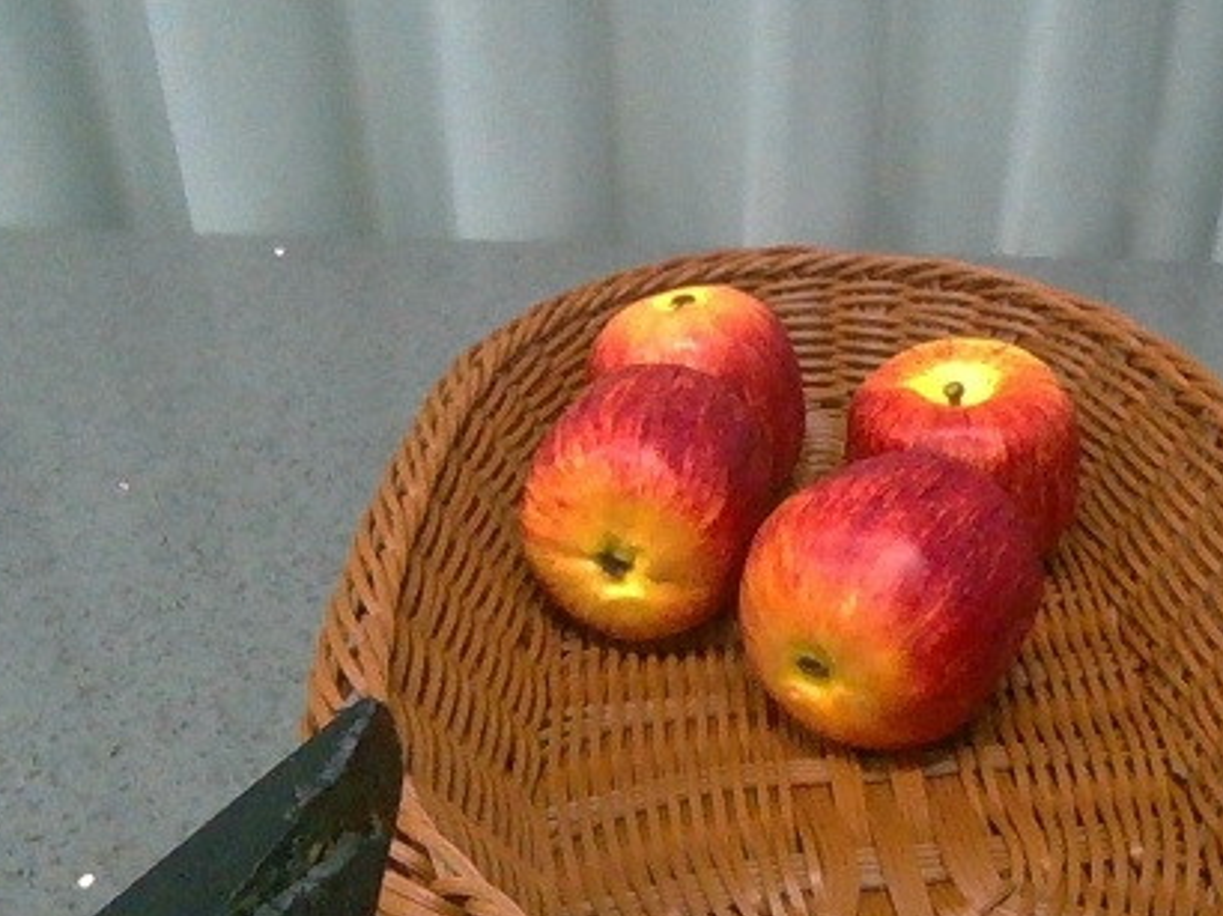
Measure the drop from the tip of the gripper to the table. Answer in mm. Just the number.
151

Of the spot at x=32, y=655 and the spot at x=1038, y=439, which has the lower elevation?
spot at x=32, y=655

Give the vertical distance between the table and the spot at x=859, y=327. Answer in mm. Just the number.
46

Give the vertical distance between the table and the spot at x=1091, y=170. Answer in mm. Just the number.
44

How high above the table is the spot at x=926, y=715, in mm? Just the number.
38

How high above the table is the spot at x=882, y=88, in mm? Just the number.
81

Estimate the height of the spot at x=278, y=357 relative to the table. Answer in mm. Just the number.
0

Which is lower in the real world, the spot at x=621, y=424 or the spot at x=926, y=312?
spot at x=926, y=312

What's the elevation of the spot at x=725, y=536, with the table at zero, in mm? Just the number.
52

